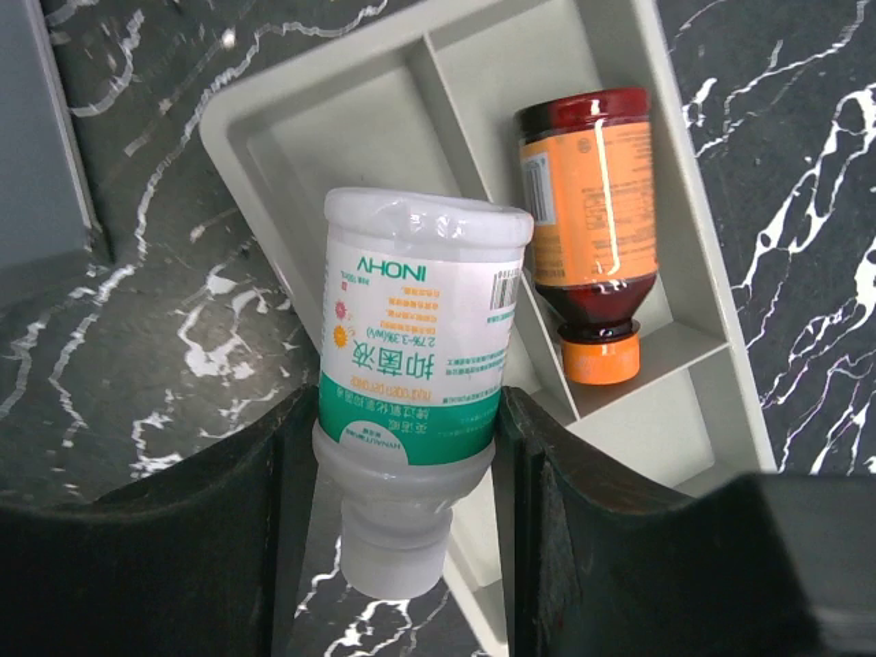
### Depth of the orange cap from the viewer?
The camera is 7.6 inches from the orange cap.

### Depth of the orange bottle at (585, 144) from the viewer?
The camera is 6.5 inches from the orange bottle at (585, 144).

### Depth of the shallow grey tray at (405, 103) from the viewer?
The camera is 7.5 inches from the shallow grey tray at (405, 103).

### Depth of the white plastic bottle at (420, 267) from the viewer?
The camera is 4.0 inches from the white plastic bottle at (420, 267).

### Estimate the orange bottle at (585, 144)'s real width, not how big it looks in the image.
1.6 inches wide.

### What size is the orange bottle at (585, 144) along its longest edge?
Maybe 3.8 inches.

### I need the width of the white plastic bottle at (420, 267).
Best guess: 1.6 inches.

